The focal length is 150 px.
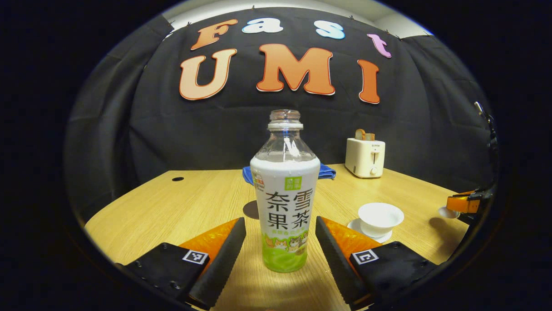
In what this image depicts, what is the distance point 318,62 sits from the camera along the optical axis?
1.866ft

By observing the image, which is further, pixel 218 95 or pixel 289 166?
pixel 218 95

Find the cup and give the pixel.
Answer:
[380,218]

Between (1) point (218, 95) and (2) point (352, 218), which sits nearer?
(2) point (352, 218)

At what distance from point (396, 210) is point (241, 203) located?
34.8 centimetres

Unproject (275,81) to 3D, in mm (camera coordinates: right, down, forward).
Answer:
(-3, -375, 575)

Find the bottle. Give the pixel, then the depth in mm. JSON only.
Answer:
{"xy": [285, 206], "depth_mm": 106}

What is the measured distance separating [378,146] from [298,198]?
514 mm

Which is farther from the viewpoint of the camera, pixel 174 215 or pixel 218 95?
pixel 218 95

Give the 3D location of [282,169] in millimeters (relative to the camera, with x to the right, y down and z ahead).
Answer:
(4, 11, 100)

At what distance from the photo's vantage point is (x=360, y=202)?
12.52 inches

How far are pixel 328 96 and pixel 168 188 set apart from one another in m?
0.82

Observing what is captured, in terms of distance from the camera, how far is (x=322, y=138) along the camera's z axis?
2.199 ft

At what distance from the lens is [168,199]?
330mm

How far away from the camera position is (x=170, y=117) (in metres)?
0.56

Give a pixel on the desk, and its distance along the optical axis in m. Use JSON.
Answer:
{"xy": [194, 206], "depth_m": 0.316}

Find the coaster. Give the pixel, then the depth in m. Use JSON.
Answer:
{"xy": [250, 209], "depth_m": 0.317}

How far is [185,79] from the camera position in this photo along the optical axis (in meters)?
0.53

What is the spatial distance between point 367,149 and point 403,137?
18.78 inches

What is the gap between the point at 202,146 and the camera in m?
0.61

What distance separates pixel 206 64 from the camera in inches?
20.50
